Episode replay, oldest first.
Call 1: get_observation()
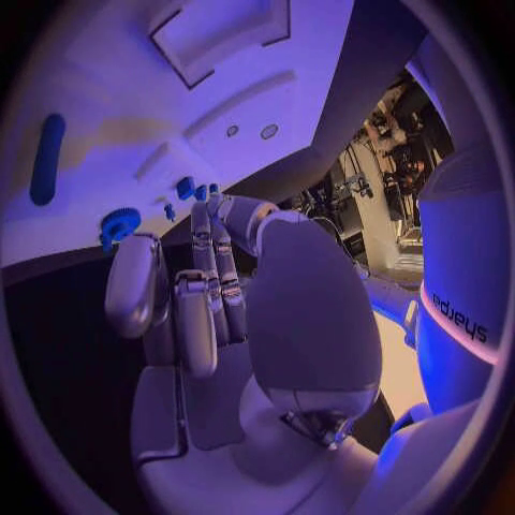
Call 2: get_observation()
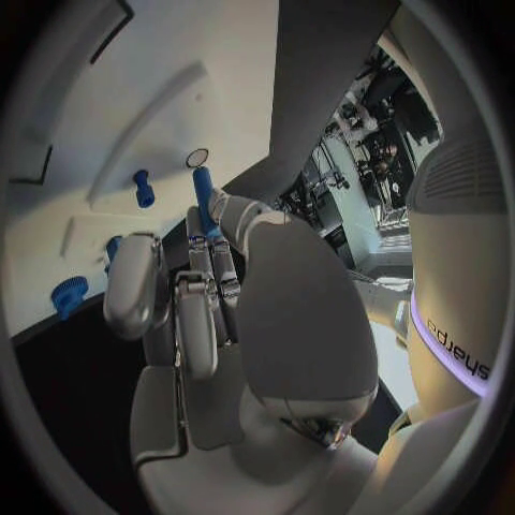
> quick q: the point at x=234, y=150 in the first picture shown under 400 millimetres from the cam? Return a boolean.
true
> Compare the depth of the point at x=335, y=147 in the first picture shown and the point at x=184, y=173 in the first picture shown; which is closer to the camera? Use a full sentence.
Between the point at x=335, y=147 in the first picture shown and the point at x=184, y=173 in the first picture shown, the one closer to the camera is the point at x=184, y=173 in the first picture shown.
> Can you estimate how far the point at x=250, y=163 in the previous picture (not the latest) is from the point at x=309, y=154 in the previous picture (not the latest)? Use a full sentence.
The point at x=309, y=154 in the previous picture (not the latest) and the point at x=250, y=163 in the previous picture (not the latest) sit about 155 millimetres from each other.
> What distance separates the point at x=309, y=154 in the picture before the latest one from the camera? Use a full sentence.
The picture puts the point at x=309, y=154 in the picture before the latest one at a depth of 278 millimetres.
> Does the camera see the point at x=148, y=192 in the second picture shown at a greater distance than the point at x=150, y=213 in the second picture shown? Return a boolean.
false
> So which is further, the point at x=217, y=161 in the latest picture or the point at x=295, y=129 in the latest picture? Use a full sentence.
Checking the point at x=217, y=161 in the latest picture against the point at x=295, y=129 in the latest picture, the farther from the camera turns out to be the point at x=295, y=129 in the latest picture.
